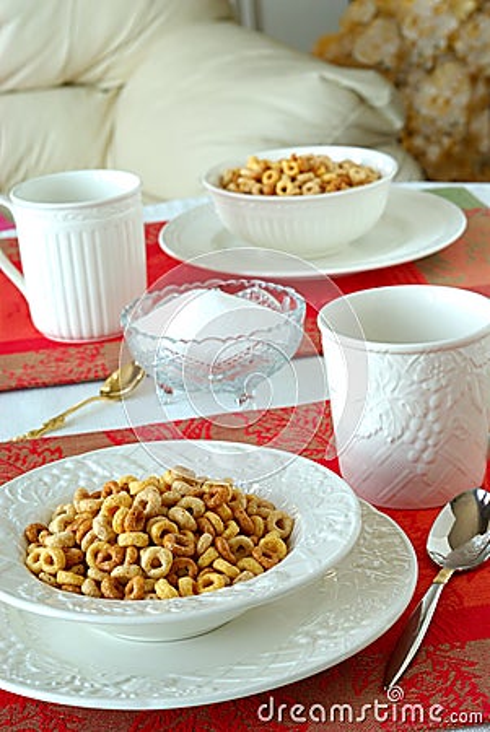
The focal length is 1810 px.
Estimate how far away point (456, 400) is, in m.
1.141
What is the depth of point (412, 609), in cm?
105.2
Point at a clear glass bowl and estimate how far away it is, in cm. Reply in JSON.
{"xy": [214, 348], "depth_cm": 120.1}
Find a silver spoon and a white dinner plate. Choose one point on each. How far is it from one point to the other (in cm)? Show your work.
Silver spoon: at (451, 557), depth ≈ 109.4 cm
White dinner plate: at (363, 254), depth ≈ 155.0 cm
Offset across the image ≈ 21.2 cm
Depth offset = 155.0 − 109.4 = 45.6 cm
Total distance = √(offset across the image² + depth offset²) = √(21.2² + 45.6²) = 50.3 cm
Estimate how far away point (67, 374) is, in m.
1.383
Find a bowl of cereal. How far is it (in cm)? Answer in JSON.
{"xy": [301, 196], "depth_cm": 149.8}
